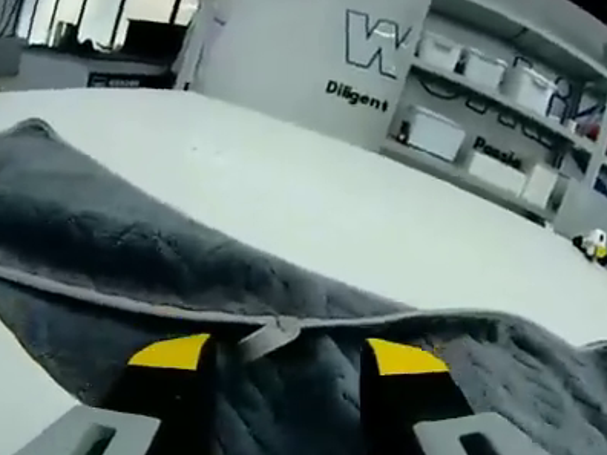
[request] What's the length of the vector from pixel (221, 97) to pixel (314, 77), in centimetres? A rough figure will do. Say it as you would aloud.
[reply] Eighty-two centimetres.
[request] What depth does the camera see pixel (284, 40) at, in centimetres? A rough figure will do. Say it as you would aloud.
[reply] Two hundred thirty-two centimetres.
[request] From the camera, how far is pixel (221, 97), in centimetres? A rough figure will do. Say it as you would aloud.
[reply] Two hundred fifty-five centimetres.
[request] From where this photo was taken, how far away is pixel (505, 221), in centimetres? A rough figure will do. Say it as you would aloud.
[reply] Seventy centimetres.
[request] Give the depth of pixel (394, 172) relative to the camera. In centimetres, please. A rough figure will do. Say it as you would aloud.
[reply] Seventy-seven centimetres.
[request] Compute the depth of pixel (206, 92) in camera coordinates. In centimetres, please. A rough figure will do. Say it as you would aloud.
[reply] Two hundred fifty-three centimetres.
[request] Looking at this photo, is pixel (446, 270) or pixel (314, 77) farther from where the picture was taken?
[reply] Pixel (314, 77).
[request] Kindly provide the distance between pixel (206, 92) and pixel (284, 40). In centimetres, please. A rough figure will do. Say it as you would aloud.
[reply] Eighty-one centimetres.
